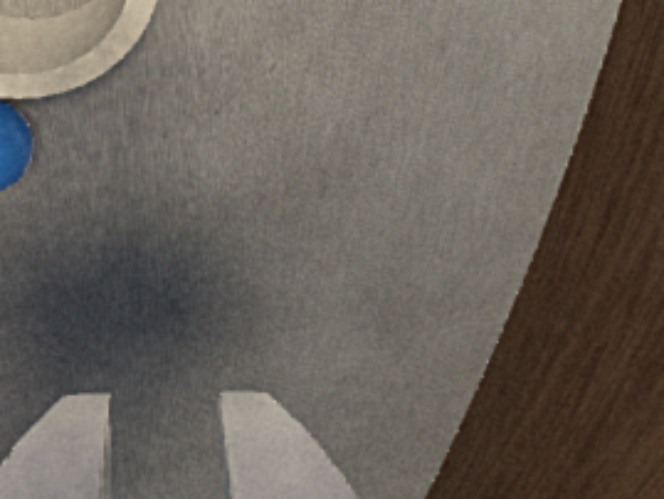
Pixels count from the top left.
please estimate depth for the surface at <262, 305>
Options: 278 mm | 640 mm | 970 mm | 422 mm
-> 422 mm
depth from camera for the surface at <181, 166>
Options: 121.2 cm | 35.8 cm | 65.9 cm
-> 35.8 cm
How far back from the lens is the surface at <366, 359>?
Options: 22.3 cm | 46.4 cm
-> 46.4 cm
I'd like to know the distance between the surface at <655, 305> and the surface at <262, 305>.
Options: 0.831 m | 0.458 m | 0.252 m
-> 0.458 m
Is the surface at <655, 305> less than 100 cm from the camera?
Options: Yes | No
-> Yes
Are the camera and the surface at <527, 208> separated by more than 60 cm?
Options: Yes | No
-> No
